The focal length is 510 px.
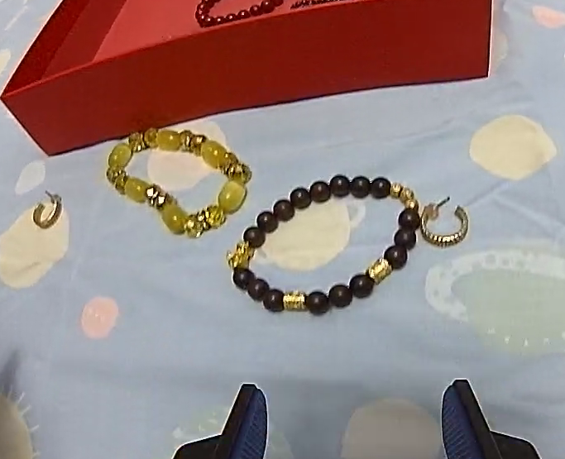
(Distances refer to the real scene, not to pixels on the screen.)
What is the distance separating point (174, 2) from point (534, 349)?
1.050ft

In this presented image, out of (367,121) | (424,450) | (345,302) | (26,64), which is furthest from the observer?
(26,64)

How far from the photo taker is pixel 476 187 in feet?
0.602

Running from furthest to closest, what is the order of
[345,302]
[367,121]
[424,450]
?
[367,121], [345,302], [424,450]

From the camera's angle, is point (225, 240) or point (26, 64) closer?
point (225, 240)

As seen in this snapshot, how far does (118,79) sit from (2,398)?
0.154 m

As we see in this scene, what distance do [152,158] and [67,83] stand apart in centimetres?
5.8

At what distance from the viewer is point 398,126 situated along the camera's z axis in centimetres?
21.1

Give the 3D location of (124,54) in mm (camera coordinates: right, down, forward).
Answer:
(-73, -79, 216)

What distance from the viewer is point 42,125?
25.4 cm

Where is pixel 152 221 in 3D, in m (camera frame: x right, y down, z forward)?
(-0.058, -0.004, 0.223)

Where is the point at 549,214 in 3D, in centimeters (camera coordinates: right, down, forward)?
(9.6, -0.7, 16.8)

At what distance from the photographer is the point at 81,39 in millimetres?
309

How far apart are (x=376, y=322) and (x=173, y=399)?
7.7 cm

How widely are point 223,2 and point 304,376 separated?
9.96 inches

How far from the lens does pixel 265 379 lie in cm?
16.7

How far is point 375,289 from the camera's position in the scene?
173mm

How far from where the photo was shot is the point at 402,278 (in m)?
0.172

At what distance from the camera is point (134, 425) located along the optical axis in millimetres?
172

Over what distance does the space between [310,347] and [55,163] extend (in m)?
0.192

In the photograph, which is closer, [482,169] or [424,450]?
[424,450]

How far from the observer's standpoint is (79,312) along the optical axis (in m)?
0.209

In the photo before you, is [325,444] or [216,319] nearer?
[325,444]
